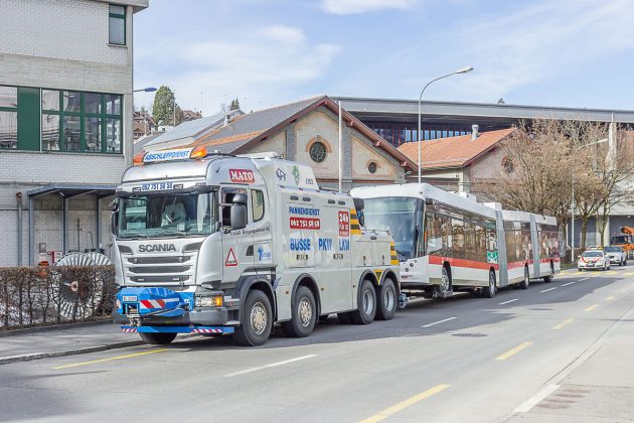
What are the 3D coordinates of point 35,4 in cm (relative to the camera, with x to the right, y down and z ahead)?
(-885, -650, 2534)

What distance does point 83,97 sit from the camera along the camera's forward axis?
2627 centimetres

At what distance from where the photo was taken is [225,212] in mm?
14266

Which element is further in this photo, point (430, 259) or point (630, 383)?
point (430, 259)

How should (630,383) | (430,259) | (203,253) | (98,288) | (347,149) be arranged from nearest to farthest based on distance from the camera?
(630,383) → (203,253) → (98,288) → (430,259) → (347,149)

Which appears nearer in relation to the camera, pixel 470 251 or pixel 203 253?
pixel 203 253

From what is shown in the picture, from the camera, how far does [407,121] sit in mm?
78562

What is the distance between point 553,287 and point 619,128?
44.0 m

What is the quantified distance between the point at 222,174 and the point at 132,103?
13.7 metres

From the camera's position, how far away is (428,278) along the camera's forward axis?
23312 mm

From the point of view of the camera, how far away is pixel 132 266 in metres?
14.5

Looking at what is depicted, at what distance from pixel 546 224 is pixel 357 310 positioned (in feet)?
76.5

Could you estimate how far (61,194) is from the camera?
1017 inches

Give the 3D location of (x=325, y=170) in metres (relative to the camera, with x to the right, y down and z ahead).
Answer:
(0.46, -2.19, 43.38)

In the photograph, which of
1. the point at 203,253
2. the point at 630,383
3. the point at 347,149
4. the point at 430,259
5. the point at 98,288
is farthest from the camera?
the point at 347,149

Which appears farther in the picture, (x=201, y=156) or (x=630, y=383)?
(x=201, y=156)

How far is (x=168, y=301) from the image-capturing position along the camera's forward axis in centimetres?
1409

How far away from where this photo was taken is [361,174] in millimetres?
44750

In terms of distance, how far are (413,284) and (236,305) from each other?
32.7ft

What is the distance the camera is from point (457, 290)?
27828mm

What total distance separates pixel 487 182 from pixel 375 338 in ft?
150

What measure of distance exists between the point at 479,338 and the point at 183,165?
266 inches

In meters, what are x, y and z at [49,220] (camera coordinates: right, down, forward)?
(-8.55, 0.27, 25.80)
